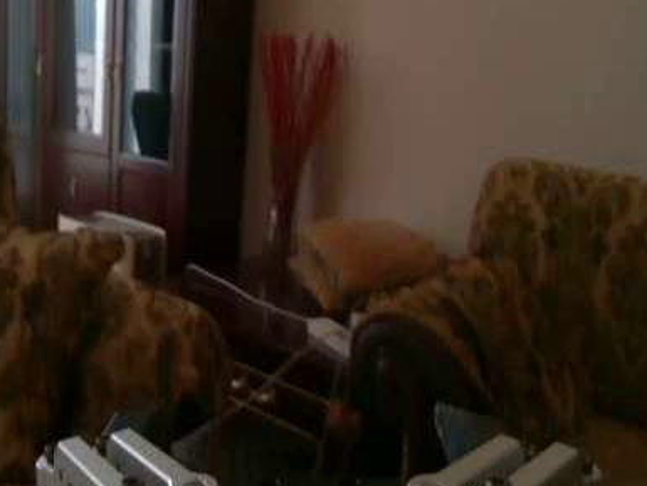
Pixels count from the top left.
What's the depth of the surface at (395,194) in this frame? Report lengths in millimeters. 2279 mm.
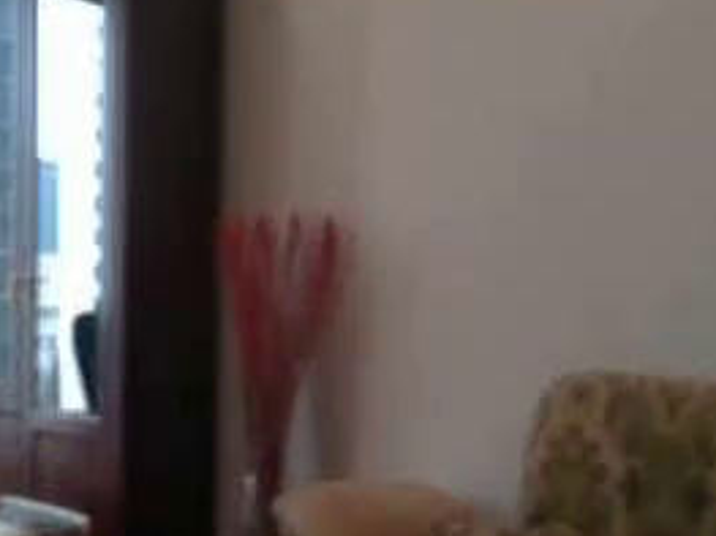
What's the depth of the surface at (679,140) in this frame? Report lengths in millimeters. 2105 mm.
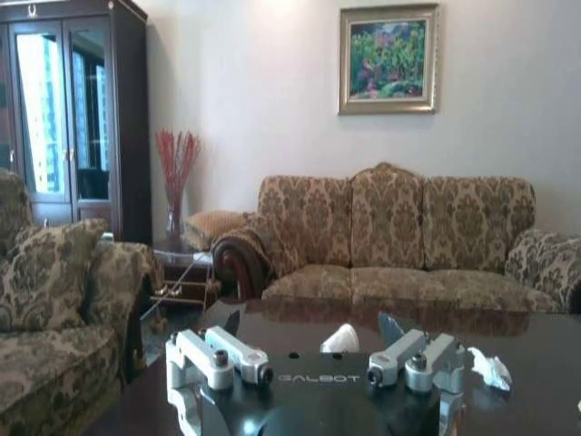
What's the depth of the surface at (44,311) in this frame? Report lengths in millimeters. 1186 mm.
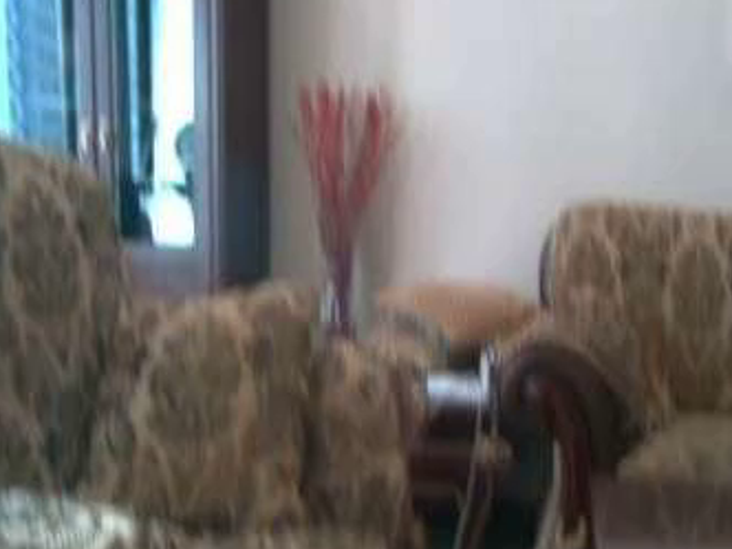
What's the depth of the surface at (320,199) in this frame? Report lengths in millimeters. 2744 mm.
